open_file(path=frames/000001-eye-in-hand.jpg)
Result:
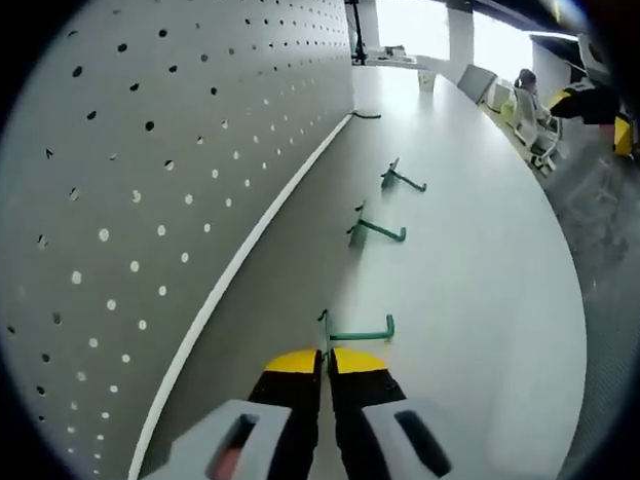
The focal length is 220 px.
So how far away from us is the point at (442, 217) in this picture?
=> 17.8cm
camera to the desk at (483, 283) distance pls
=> 13.1cm
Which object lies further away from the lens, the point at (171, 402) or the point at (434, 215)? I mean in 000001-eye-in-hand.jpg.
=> The point at (434, 215)
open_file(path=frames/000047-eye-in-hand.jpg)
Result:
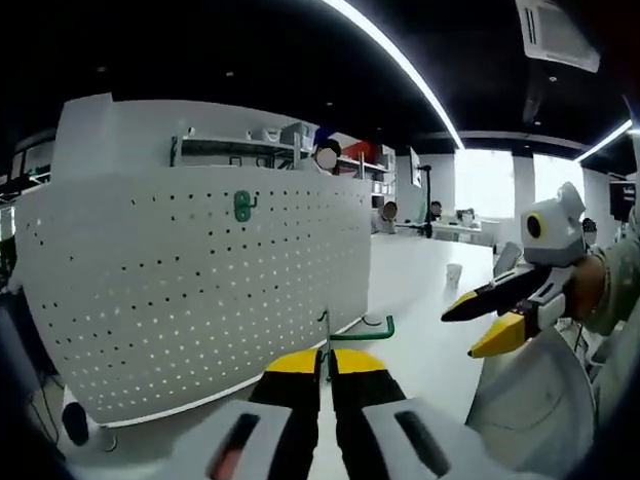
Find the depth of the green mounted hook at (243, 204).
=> 29.4cm
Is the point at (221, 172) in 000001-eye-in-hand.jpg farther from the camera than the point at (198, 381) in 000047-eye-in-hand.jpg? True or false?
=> False
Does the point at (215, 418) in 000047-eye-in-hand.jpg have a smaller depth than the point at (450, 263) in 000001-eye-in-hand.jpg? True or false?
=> True
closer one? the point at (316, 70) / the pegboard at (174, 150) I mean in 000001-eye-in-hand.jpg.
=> The pegboard at (174, 150)
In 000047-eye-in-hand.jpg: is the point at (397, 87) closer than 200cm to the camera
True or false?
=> False
